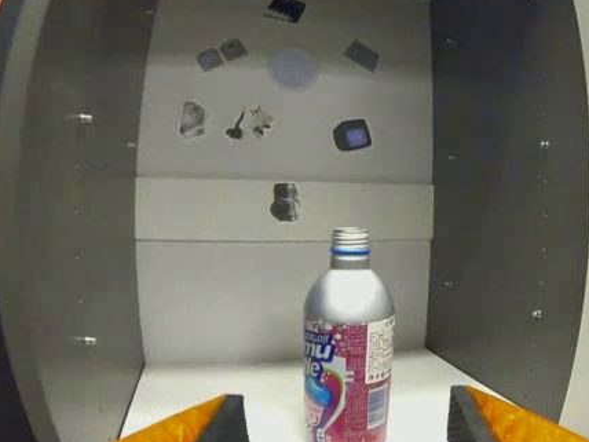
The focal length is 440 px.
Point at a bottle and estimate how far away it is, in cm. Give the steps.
Position in the image: (346, 318)
Endpoints: (304, 344), (392, 344)
Size in the image = 392 − 304 = 88 px
Actual size ≈ 5.7 cm
Depth = focal length × actual size ÷ size in the image = 440 × 5.7 ÷ 88 = 28.5 cm
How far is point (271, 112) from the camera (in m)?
0.469
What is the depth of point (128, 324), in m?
0.365
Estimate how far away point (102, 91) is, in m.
0.277
